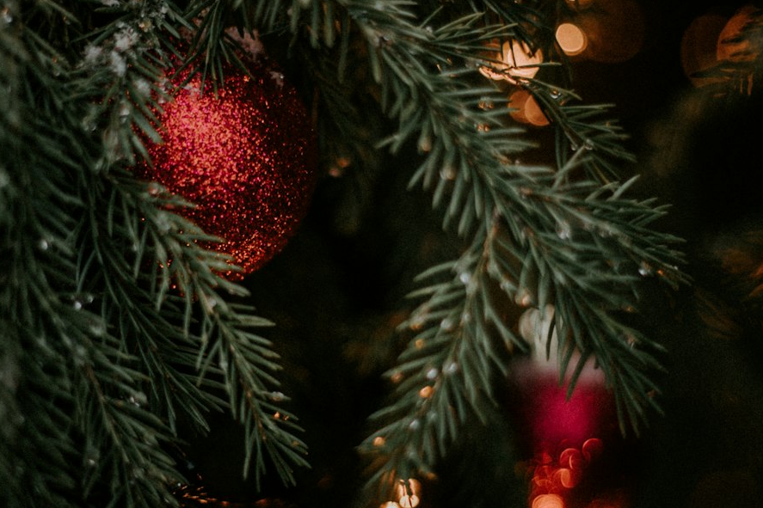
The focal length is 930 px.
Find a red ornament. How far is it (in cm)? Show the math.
Position in the image: (239, 158)
Edges: (226, 76), (265, 261)
Span in the image = sqrt((265 - 226)**2 + (261 - 76)**2) = 189 px
True span ~ 5.8 cm
Distance = focal length * true span / span in the image = 930 * 5.8 / 189 = 28.5 cm
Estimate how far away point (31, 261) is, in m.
0.229
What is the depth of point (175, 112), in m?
0.269
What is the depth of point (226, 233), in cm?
28.7
